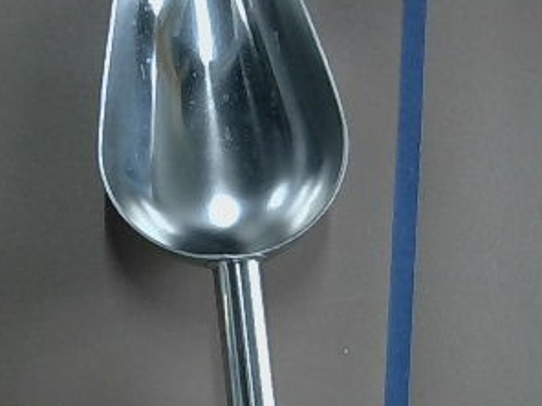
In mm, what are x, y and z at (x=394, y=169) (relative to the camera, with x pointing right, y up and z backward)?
(53, 14, -383)

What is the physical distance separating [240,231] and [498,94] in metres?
0.134

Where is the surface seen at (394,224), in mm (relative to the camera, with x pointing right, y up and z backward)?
(53, -10, -380)

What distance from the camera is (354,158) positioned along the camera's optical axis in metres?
0.383

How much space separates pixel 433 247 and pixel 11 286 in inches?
7.29

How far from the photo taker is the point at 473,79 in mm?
392

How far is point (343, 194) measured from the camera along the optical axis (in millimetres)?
380

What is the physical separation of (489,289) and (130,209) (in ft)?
0.525

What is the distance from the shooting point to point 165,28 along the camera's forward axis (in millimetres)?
365

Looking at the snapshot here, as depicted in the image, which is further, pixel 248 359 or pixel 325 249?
pixel 325 249

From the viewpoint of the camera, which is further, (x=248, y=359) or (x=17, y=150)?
(x=17, y=150)

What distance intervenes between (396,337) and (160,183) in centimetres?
12.2

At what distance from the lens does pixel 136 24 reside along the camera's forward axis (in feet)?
1.185

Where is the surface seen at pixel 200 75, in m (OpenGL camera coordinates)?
(-0.030, 0.053, -0.361)

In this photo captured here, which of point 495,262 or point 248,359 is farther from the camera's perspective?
point 495,262

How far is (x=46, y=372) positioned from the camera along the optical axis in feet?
1.174

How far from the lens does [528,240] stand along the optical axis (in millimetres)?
383

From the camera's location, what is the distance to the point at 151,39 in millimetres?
361

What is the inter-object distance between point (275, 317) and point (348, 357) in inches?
1.42

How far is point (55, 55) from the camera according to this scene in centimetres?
37.9
